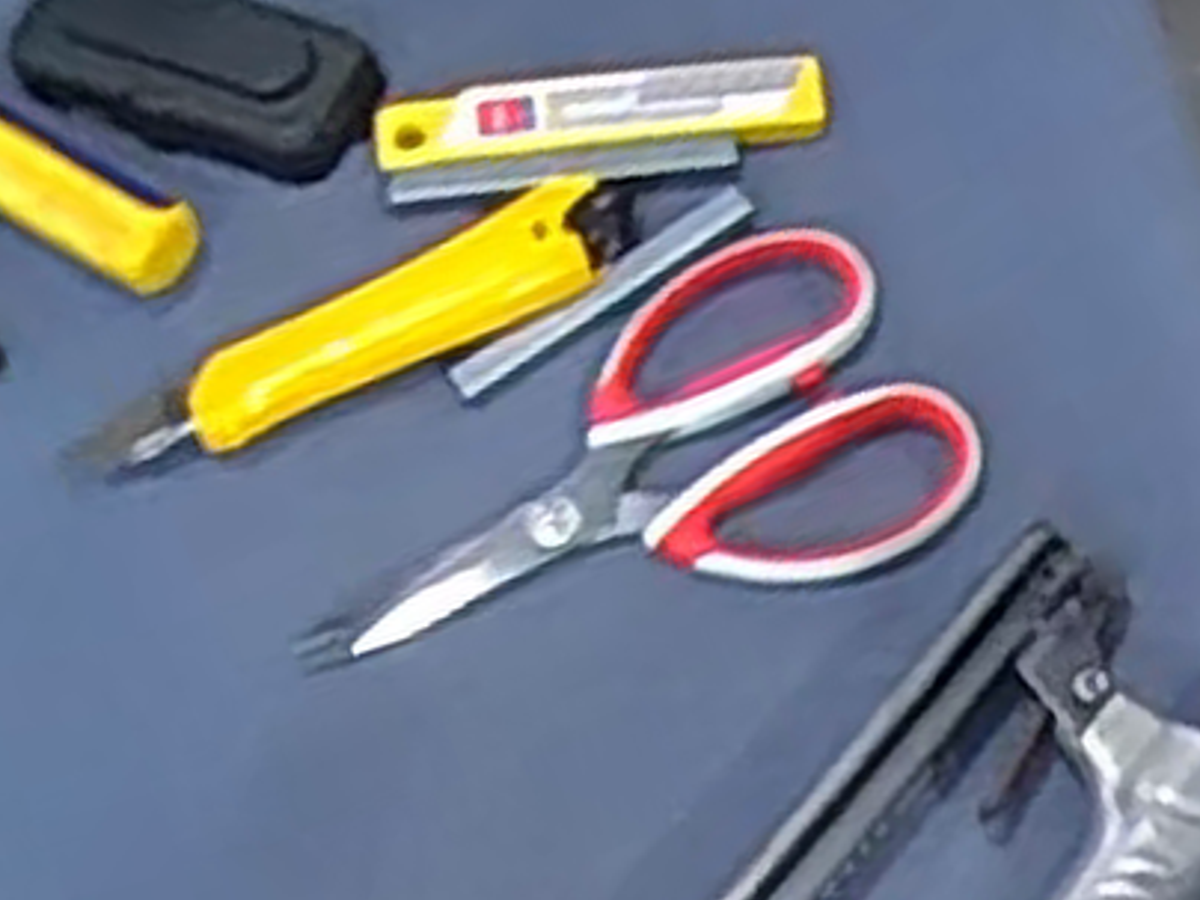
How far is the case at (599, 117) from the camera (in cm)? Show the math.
Edges: (370, 134), (827, 93)
Real size ≈ 13.8 cm
Apparent size = √((827 − 370)² + (134 − 93)²) = 459 px
Focal length ≈ 2190 px
Depth = focal length × real size / apparent size = 2190 × 13.8 / 459 = 65.8 cm
